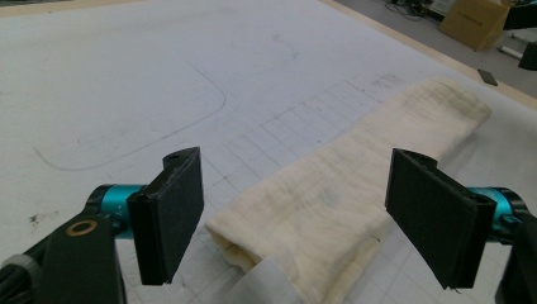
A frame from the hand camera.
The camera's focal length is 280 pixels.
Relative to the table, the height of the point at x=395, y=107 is 0.017 m.
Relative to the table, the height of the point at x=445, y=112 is 0.018 m.
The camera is 0.155 m above the table.
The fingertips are 0.070 m off the table.
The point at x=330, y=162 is 0.018 m above the table.
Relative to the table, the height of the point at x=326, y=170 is 0.017 m.
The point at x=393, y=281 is 0.000 m above the table.
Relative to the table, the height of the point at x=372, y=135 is 0.019 m.
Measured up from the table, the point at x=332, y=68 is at 0.000 m.
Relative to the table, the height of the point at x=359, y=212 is 0.020 m.
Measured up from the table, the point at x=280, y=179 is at 0.019 m.
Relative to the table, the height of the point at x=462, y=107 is 0.023 m.
